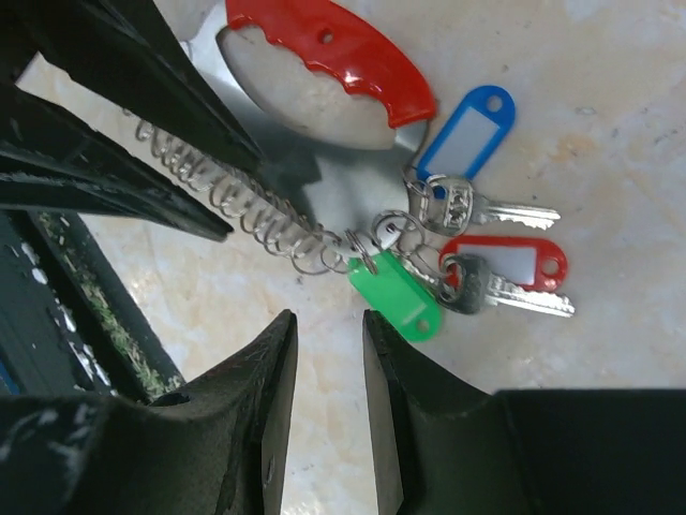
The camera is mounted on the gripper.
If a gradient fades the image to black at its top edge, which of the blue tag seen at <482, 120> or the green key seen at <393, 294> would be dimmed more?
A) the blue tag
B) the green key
A) the blue tag
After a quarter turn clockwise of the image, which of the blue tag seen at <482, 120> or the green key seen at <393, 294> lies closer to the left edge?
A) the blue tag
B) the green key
B) the green key
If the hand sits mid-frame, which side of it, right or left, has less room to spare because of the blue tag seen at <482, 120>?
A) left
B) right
B) right
